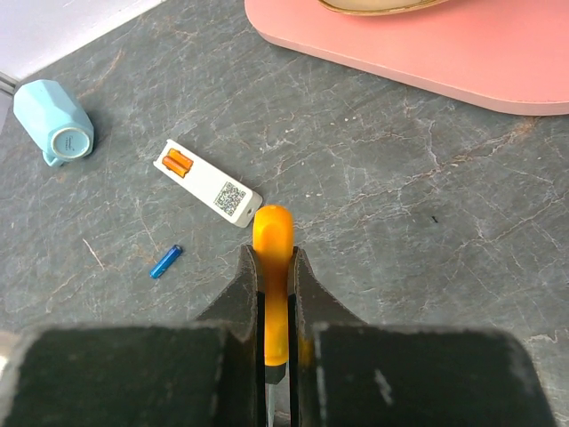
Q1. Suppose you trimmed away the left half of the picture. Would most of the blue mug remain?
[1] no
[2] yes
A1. [1] no

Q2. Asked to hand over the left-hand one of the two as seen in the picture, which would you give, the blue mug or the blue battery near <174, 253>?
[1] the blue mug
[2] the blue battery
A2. [1] the blue mug

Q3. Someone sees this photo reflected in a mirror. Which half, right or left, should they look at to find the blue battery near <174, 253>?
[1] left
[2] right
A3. [2] right

